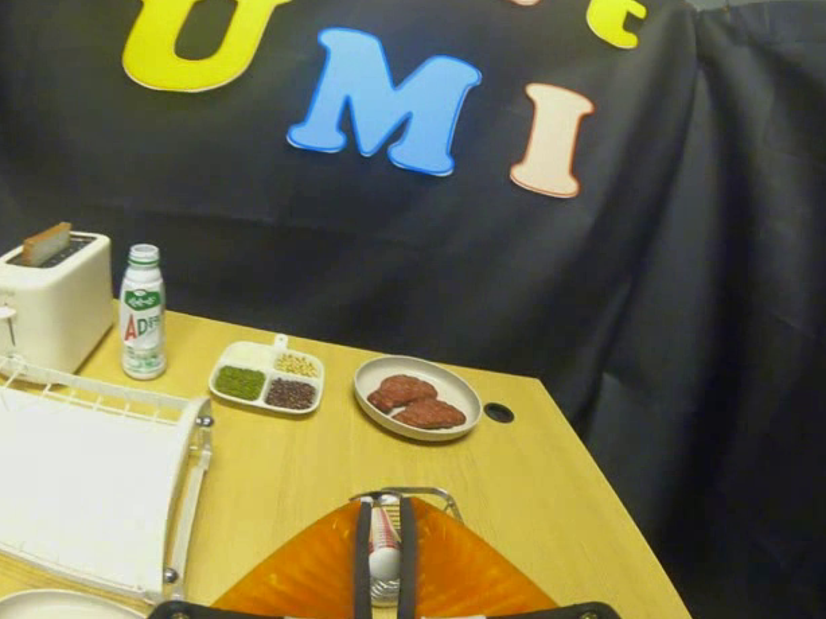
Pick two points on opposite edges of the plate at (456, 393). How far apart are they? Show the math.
Physical size ≈ 19.6 cm
Edges: (355, 378), (477, 419)
Size in pixels = sqrt((477 - 355)^2 + (419 - 378)^2) = 129 px
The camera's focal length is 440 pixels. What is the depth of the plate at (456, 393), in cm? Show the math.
Depth = focal length * physical size / size in pixels = 440 * 19.6 / 129 = 66.9 cm
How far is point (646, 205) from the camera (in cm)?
89.9
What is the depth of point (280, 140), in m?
0.763
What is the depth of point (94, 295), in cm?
51.4
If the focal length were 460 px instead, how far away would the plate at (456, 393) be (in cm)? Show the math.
Depth = focal length * physical size / size in pixels = 460 * 19.6 / 129 = 69.9 cm
